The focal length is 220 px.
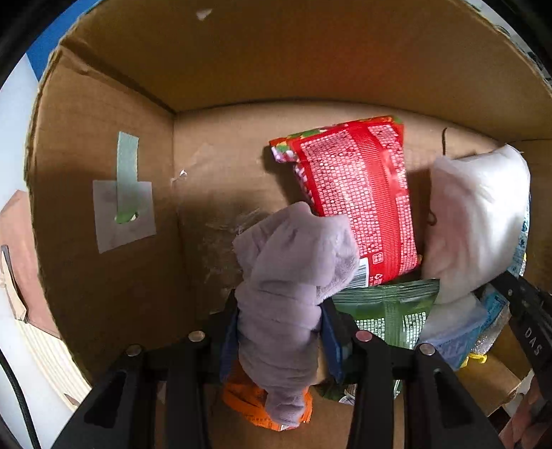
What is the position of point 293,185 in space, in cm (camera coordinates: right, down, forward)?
(1.1, -2.5, 13.5)

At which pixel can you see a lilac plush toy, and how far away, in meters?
(290, 280), 0.082 meters

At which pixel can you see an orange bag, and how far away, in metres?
(255, 401), 0.097 metres

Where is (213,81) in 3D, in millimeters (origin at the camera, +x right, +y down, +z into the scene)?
(-33, -76, 95)

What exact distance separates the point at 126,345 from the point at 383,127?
6.84 inches

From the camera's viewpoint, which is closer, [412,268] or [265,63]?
[265,63]

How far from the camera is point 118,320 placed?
7.3 cm

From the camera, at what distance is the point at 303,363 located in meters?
0.080

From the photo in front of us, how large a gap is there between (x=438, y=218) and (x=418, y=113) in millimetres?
81

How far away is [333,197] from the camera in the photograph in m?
0.103

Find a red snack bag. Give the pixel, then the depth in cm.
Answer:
(362, 194), 10.2 cm

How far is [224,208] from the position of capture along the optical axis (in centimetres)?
13.8

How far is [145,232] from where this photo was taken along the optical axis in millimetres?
101

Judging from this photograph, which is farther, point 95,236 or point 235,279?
point 235,279

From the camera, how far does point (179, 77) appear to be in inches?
3.27

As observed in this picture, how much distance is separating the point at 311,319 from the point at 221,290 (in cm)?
8.5

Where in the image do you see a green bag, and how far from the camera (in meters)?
[390,308], 0.107 meters

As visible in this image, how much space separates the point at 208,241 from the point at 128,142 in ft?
0.268

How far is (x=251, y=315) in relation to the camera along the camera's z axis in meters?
0.086

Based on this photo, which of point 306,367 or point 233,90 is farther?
point 233,90

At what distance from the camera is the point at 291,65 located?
0.088 meters

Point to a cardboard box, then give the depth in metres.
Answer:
[109,144], 0.070 metres
